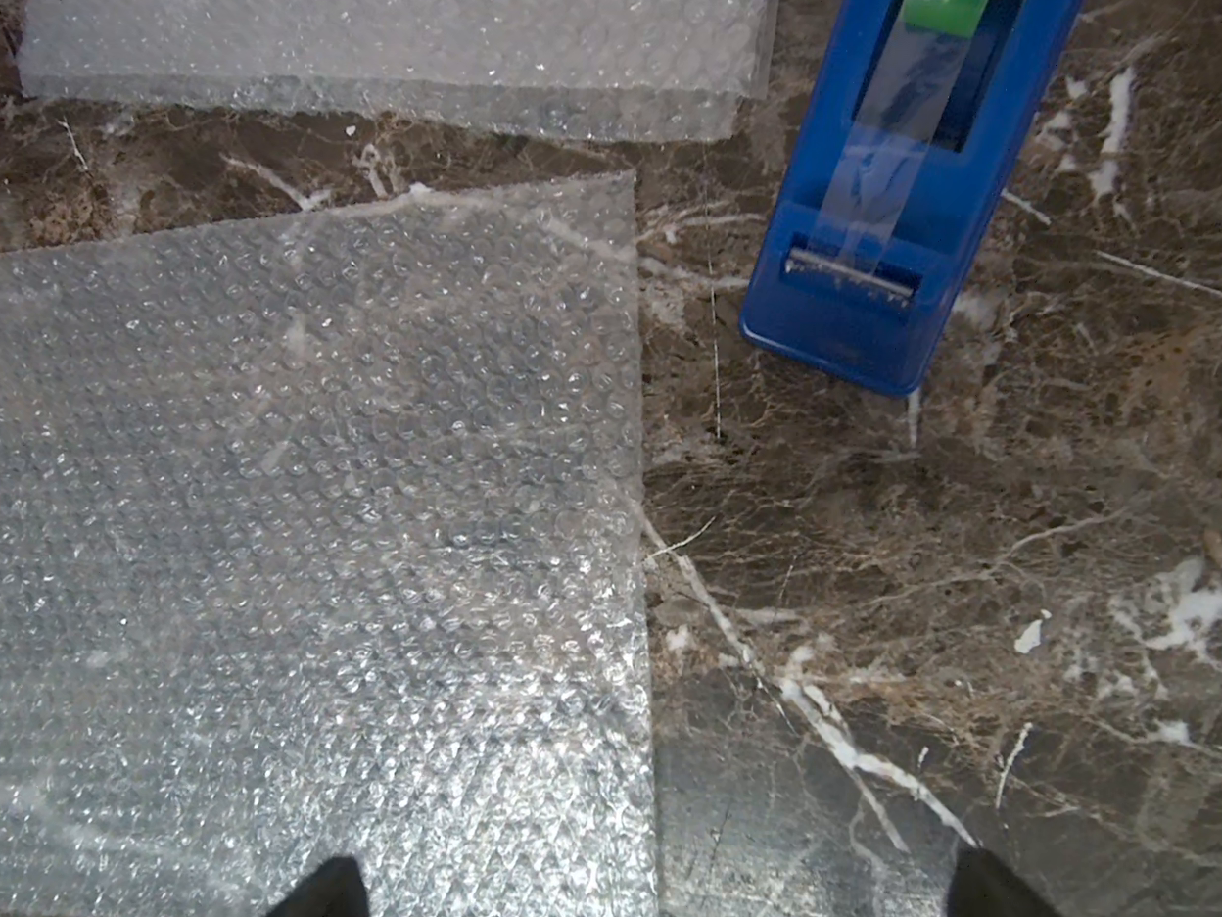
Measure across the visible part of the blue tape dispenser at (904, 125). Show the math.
True size ≈ 5.5 cm
Edges: (814, 89), (1012, 170)
Apparent size = √((1012 − 814)² + (170 − 89)²) = 214 px
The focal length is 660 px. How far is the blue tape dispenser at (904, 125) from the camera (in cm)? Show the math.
Distance = focal length × true size / apparent size = 660 × 5.5 / 214 = 17.0 cm
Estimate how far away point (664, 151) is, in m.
0.236
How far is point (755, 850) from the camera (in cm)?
22.3
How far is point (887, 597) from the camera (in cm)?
21.8
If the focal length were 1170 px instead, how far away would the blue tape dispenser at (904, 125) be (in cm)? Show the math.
Distance = focal length × true size / apparent size = 1170 × 5.5 / 214 = 30.1 cm
